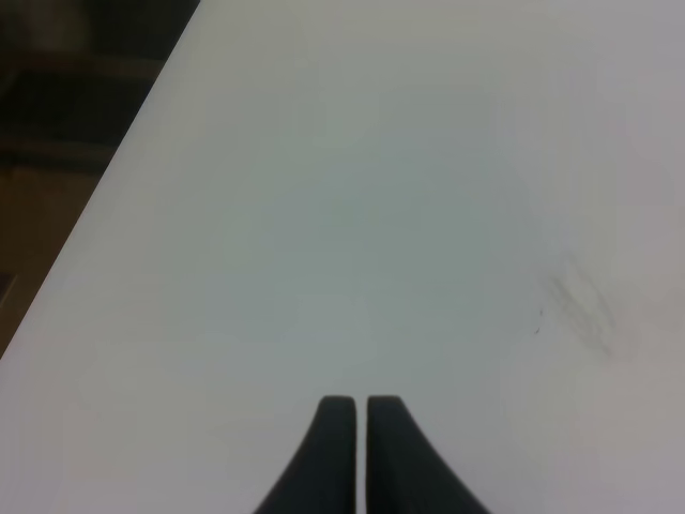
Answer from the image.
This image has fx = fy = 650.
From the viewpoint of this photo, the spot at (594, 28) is 54.1 cm away.
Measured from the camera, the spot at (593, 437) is 36.1 cm away.
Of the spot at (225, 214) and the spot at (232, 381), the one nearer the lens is the spot at (232, 381).
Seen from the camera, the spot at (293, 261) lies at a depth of 42.6 cm.
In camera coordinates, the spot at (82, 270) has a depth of 42.6 cm.
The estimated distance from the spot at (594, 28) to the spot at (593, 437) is 34.7 cm.
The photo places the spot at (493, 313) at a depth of 40.3 cm.
